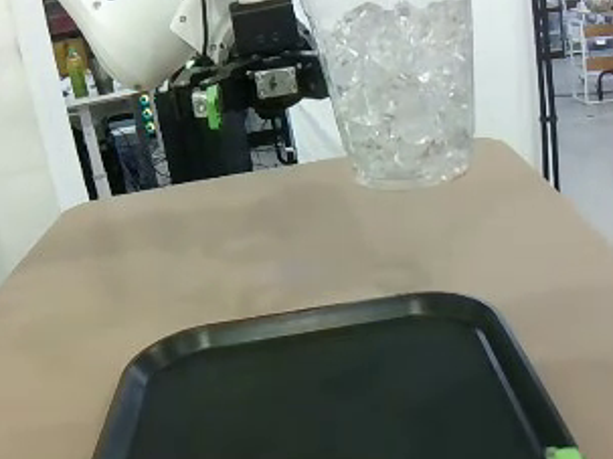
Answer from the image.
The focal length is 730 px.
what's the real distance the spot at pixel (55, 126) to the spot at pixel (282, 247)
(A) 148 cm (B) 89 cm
A
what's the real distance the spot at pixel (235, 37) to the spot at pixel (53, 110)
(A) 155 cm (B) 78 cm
A
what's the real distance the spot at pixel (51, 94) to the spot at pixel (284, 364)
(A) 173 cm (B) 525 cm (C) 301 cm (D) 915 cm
A
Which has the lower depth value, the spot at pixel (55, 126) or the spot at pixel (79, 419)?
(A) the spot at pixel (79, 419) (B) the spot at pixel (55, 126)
A
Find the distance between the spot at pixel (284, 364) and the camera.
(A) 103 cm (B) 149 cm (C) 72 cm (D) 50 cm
D
